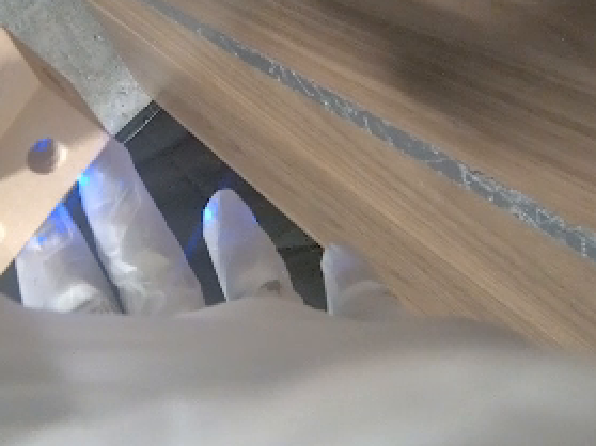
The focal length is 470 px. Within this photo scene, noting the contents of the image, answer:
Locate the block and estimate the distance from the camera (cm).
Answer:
(16, 152), 10.8 cm

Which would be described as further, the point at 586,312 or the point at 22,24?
the point at 22,24

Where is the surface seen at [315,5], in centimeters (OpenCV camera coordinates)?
(0.5, -10.1, 26.8)

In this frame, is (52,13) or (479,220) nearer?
(479,220)

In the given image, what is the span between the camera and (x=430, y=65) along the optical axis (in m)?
0.234

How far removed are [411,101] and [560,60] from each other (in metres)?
0.079

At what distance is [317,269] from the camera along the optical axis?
1.833ft

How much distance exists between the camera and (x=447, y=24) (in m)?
0.212

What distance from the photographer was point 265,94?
0.397 metres

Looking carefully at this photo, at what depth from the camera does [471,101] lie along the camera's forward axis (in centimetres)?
23.1

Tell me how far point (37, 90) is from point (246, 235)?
0.072 metres

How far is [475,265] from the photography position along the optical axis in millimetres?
322

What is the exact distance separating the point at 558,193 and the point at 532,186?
0.011m

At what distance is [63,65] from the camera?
0.721m

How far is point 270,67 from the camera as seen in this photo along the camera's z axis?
1.178 feet

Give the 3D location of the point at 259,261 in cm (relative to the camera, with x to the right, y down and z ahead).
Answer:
(-1.2, 1.1, 14.5)

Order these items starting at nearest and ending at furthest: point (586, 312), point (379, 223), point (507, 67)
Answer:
1. point (507, 67)
2. point (586, 312)
3. point (379, 223)
